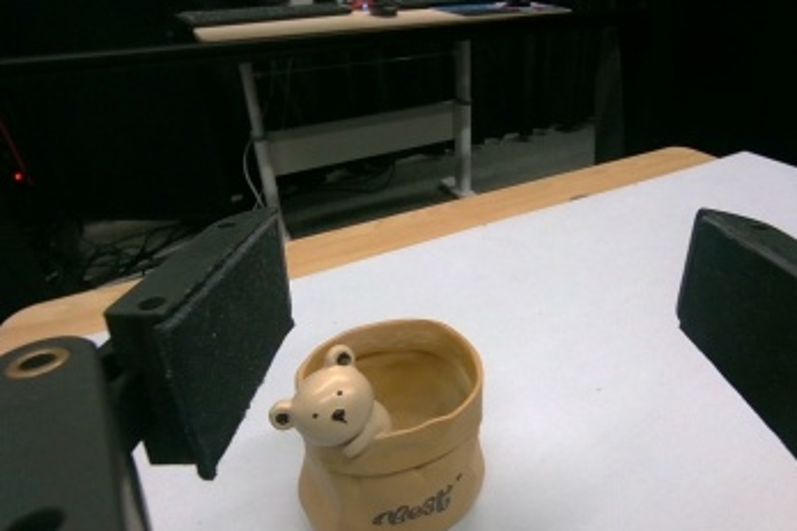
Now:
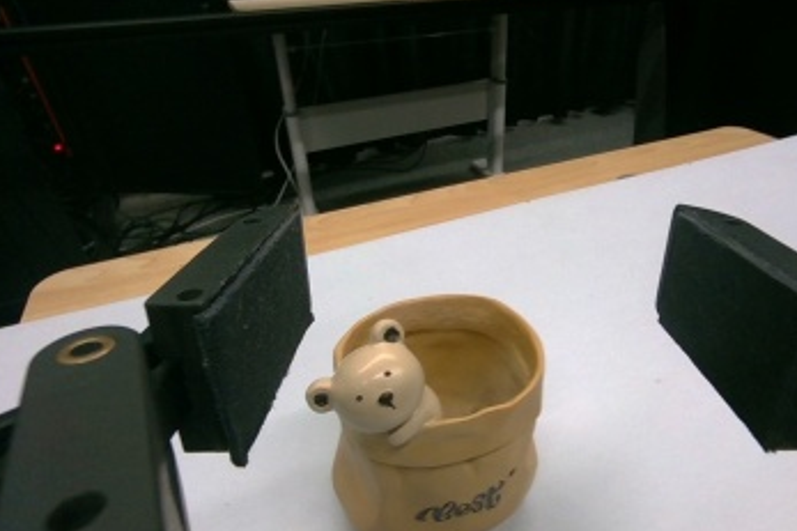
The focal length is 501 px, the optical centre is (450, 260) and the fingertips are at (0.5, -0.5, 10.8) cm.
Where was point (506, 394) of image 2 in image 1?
[454, 406]
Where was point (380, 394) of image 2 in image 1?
[333, 411]
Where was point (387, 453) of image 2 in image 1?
[342, 464]
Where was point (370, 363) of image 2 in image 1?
[325, 384]
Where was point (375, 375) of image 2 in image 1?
[329, 395]
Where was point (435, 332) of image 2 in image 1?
[390, 353]
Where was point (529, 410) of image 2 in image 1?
[471, 420]
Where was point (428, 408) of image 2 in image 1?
[377, 421]
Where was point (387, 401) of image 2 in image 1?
[339, 417]
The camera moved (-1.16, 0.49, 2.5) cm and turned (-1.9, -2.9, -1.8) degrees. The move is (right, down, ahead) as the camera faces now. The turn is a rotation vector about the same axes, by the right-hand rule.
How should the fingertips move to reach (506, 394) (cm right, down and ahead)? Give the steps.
In image 1: (454, 406)
Lens distortion: small
Corrected for the turn = (454, 406) rotated by (1.9, 2.9, 1.8) degrees = (475, 389)
Disparity in x = 475 - 506 = -31 px
Pixels from centre = 475 - 450 = 25 px
Depth = (focal length * move right - pixels from centre * move ahead) / disparity = (501 * (-1.16) - 25 * 2.5) / (-31) = (-581.16 - 62.5) / (-31) = -643.66 / (-31) = 20.8 cm
Right of the camera = (x - centre x) * depth / focal length = (506 - 450) * 20.8 / 501 = 2.3 cm
Down from the camera = (y - centre y) * depth / focal length = (394 - 260) * 20.8 / 501 = 5.6 cm
From the fingertips = (right, down, depth) - fingertips = (2.3, 5.6, 20.8) - (0.5, -0.5, 10.8) = (1.8, 6.1, 10.0) cm
Would closing now pinch that exact spot? no
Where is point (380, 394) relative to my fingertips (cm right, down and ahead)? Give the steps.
In image 1: (333, 411)
Lens distortion: small
Corrected for the turn = (333, 411) rotated by (1.9, 2.9, 1.8) degrees = (356, 388)
Disparity in x = 356 - 380 = -24 px
Pixels from centre = 356 - 450 = -94 px
Depth = (focal length * move right - pixels from centre * move ahead) / disparity = (501 * (-1.16) - (-94) * 2.5) / (-24) = (-581.16 - (-235)) / (-24) = -346.16 / (-24) = 14.4 cm
Right of the camera = (x - centre x) * depth / focal length = (380 - 450) * 14.4 / 501 = -2.0 cm
Down from the camera = (y - centre y) * depth / focal length = (394 - 260) * 14.4 / 501 = 3.9 cm
From the fingertips = (right, down, depth) - fingertips = (-2.0, 3.9, 14.4) - (0.5, -0.5, 10.8) = (-2.5, 4.4, 3.6) cm
Would closing now pinch that exact spot? no
